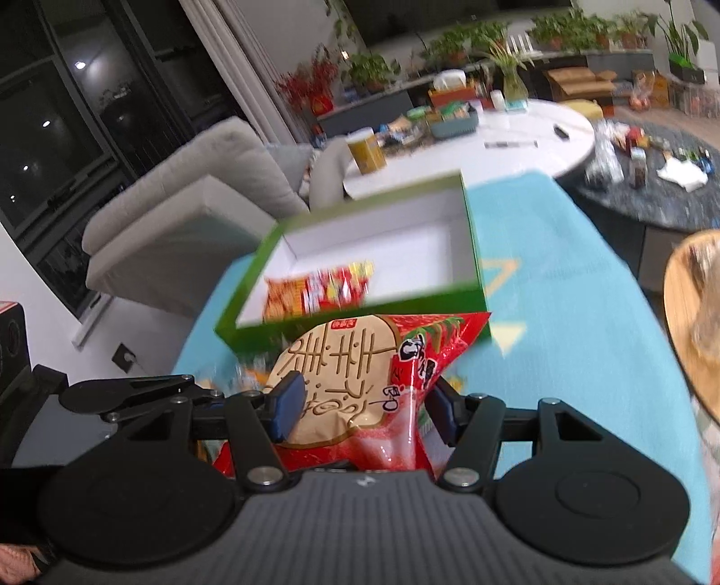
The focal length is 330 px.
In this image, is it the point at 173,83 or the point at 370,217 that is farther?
the point at 173,83

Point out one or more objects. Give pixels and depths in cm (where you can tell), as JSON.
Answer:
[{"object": "light blue cloth", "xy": [562, 292], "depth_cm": 27.3}, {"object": "box", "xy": [472, 252]}, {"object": "grey sofa", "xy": [180, 202], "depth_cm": 51.7}]

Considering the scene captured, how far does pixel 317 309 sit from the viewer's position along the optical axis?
34.5cm

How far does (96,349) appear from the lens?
2.926ft

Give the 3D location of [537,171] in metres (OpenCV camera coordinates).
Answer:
(0.263, -0.192, 0.428)

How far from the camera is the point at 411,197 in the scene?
0.406 metres

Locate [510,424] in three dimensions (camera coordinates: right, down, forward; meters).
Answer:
(0.042, 0.035, 0.084)

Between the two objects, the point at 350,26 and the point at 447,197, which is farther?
the point at 350,26

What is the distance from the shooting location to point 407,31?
1741mm

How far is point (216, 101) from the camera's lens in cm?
184.2

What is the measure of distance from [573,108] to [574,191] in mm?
1109

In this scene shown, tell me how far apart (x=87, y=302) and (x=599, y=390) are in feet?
4.659

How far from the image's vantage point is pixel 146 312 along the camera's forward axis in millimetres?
1129

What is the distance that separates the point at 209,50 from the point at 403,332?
2457 millimetres

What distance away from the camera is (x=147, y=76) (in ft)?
4.182

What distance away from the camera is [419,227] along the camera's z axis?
434 mm

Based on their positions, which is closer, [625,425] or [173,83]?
[625,425]

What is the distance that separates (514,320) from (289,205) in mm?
559
